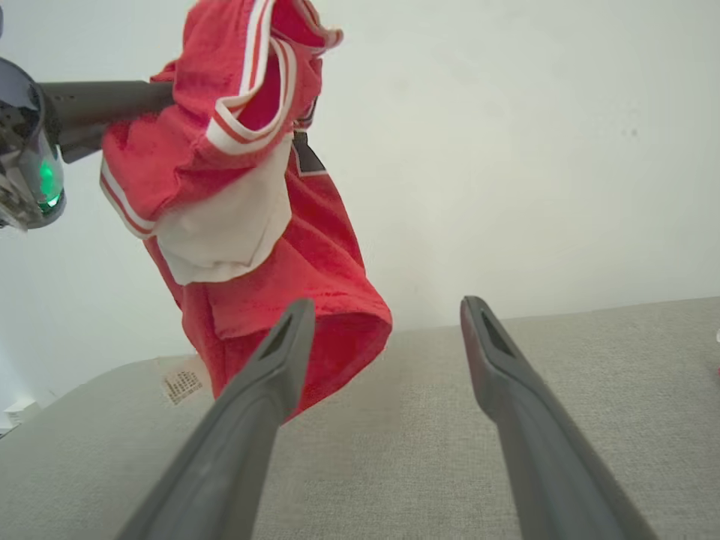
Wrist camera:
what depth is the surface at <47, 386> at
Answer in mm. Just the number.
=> 1029
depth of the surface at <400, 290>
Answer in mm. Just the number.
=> 682
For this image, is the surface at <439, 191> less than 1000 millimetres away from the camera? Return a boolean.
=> True
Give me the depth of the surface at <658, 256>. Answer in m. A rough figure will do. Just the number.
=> 0.55
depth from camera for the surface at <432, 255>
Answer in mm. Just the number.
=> 648
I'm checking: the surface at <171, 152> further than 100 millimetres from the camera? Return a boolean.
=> True
